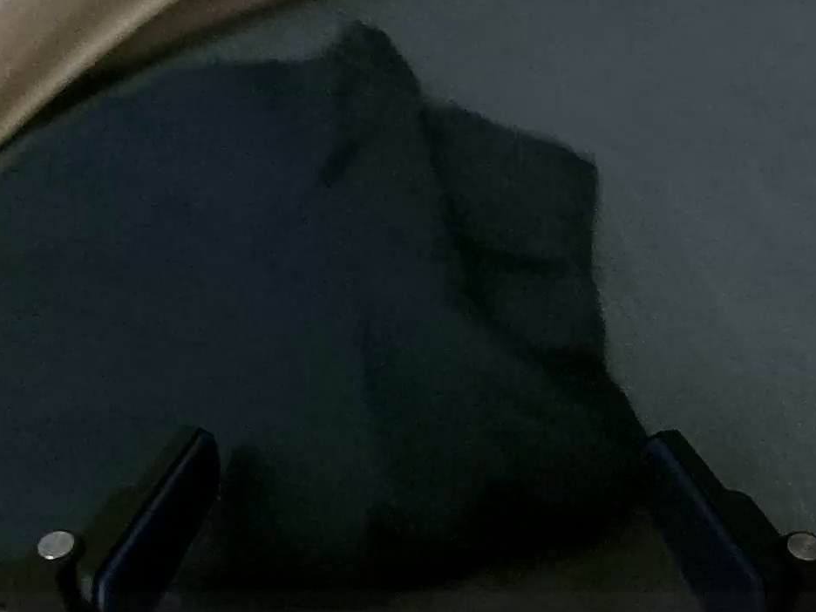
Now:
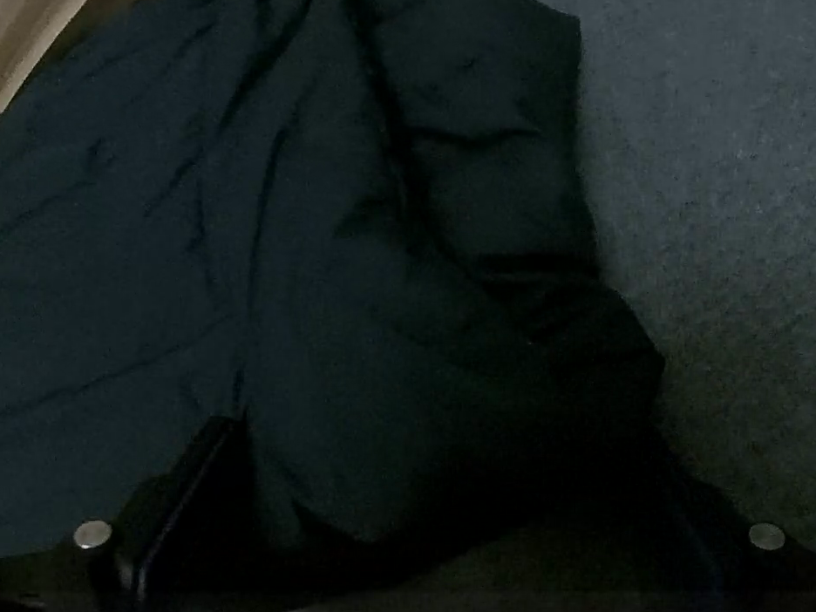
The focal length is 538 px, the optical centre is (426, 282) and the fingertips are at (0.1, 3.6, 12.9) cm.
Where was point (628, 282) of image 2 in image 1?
[625, 380]
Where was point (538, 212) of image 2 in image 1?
[563, 319]
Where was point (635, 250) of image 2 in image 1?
[632, 359]
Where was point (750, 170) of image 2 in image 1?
[724, 309]
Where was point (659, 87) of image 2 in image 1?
[660, 233]
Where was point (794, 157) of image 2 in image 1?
[760, 301]
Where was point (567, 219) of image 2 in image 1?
[585, 327]
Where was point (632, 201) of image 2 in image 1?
[631, 323]
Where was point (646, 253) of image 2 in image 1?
[641, 365]
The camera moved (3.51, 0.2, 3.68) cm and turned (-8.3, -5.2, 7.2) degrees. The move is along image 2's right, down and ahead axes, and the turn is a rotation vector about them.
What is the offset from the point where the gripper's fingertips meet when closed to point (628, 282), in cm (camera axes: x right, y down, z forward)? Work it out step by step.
In image 1: (625, 380)
Lens distortion: too large to triangulate
Estimated depth ≈ 14.0 cm
Right of the camera ≈ 5.5 cm
Down from the camera ≈ 0.0 cm
From the fingertips = (right, down, depth) - fingertips = (5.5, 0.0, 14.0) - (0.1, 3.6, 12.9) = (5.4, -3.6, 1.1) cm
Is that point where the fingertips would close? no
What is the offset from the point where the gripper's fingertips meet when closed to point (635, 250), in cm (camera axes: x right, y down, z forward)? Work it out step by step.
In image 1: (632, 359)
Lens distortion: too large to triangulate
Estimated depth ≈ 14.3 cm
Right of the camera ≈ 5.9 cm
Down from the camera ≈ -0.9 cm
From the fingertips = (right, down, depth) - fingertips = (5.9, -0.9, 14.3) - (0.1, 3.6, 12.9) = (5.8, -4.5, 1.4) cm
Is that point where the fingertips would close? no
